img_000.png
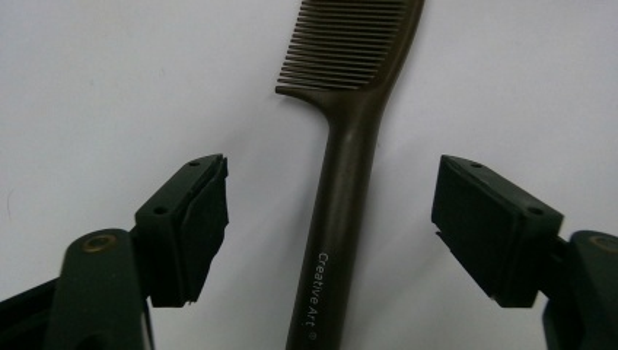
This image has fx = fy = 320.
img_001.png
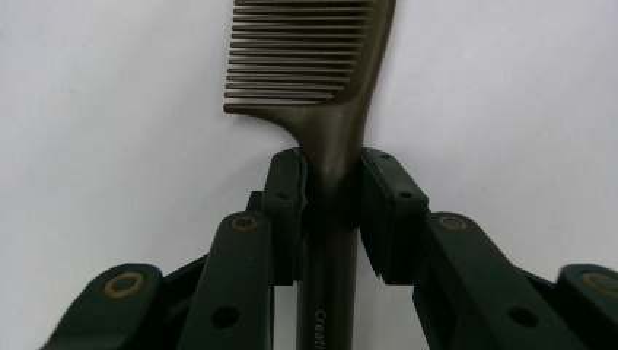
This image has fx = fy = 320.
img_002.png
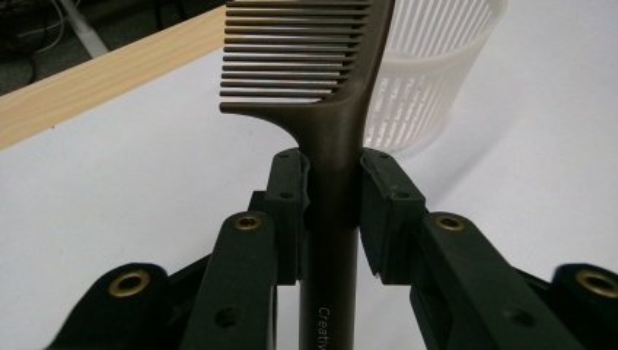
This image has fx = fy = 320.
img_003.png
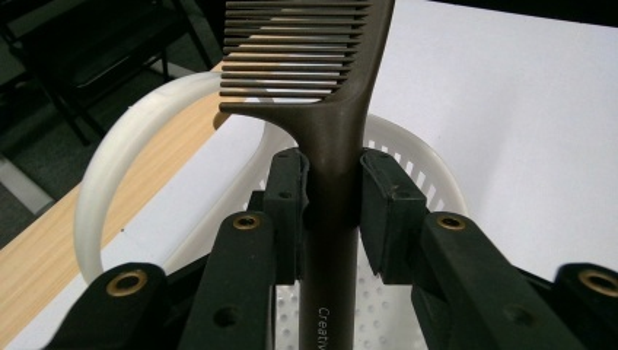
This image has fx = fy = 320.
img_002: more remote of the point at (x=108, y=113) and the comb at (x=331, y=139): the point at (x=108, y=113)
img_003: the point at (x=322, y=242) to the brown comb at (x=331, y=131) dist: 3.5 cm
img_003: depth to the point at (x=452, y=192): 11.8 cm
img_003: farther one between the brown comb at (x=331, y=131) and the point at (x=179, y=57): the point at (x=179, y=57)
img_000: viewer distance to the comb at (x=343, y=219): 11.3 cm
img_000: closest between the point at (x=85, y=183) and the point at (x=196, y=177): the point at (x=196, y=177)
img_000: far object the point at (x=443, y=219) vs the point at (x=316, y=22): the point at (x=316, y=22)
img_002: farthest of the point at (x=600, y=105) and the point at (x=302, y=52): the point at (x=600, y=105)
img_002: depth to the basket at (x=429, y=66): 16.9 cm
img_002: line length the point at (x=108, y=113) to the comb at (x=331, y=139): 25.0 cm
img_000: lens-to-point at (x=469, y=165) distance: 9.1 cm
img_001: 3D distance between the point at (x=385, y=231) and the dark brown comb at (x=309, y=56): 5.3 cm
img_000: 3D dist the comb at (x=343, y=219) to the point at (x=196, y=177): 5.4 cm
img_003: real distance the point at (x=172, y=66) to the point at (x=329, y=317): 160.8 cm
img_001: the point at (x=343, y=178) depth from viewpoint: 9.2 cm
